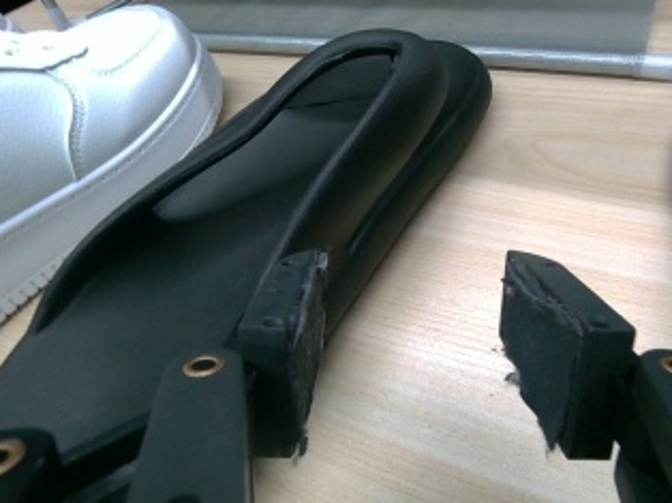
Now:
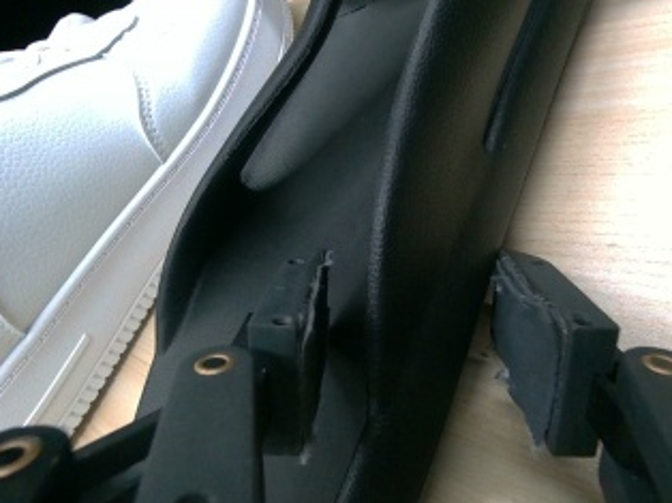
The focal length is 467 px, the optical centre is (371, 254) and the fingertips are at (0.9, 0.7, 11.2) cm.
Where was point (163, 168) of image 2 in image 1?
[74, 185]
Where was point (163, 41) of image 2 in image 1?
[108, 76]
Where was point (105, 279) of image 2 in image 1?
out of view
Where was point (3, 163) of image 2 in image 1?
out of view
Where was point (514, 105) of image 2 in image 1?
[381, 219]
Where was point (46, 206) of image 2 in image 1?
out of view
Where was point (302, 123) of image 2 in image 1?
[220, 181]
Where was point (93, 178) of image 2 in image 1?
[2, 176]
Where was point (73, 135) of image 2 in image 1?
out of view
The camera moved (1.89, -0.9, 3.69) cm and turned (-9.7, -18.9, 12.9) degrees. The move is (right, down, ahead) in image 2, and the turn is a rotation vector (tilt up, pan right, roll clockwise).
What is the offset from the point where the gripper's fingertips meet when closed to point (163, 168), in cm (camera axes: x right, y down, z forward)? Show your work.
Same point in image 1: (74, 185)
Lens distortion: small
With the camera's turn undone = (74, 185) rotated by (9.7, 18.9, -12.9) degrees = (238, 162)
Disparity in x = 238 - 163 = 75 px
Pixels from centre = 238 - 371 = -133 px
Depth = (focal length * move right - pixels from centre * move ahead) / disparity = (467 * 1.89 - (-133) * 3.69) / 75 = (882.63 - (-490.77)) / 75 = 1373.4 / 75 = 18.3 cm
Right of the camera = (x - centre x) * depth / focal length = (163 - 371) * 18.3 / 467 = -8.2 cm
Down from the camera = (y - centre y) * depth / focal length = (168 - 254) * 18.3 / 467 = -3.4 cm
Offset = (right, down, depth) - fingertips = (-8.2, -3.4, 18.3) - (0.9, 0.7, 11.2) = (-9.1, -4.1, 7.1) cm
Would the fingertips close on that exact spot? no
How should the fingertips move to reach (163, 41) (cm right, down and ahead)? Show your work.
Same point in image 1: (108, 76)
Lens distortion: small
With the camera's turn undone = (108, 76) rotated by (9.7, 18.9, -12.9) degrees = (235, 54)
Disparity in x = 235 - 163 = 72 px
Pixels from centre = 235 - 371 = -136 px
Depth = (focal length * move right - pixels from centre * move ahead) / disparity = (467 * 1.89 - (-136) * 3.69) / 72 = (882.63 - (-501.84)) / 72 = 1384.47 / 72 = 19.2 cm
Right of the camera = (x - centre x) * depth / focal length = (163 - 371) * 19.2 / 467 = -8.6 cm
Down from the camera = (y - centre y) * depth / focal length = (41 - 254) * 19.2 / 467 = -8.8 cm
Offset = (right, down, depth) - fingertips = (-8.6, -8.8, 19.2) - (0.9, 0.7, 11.2) = (-9.5, -9.5, 8.0) cm
Would the fingertips close on that exact spot? no
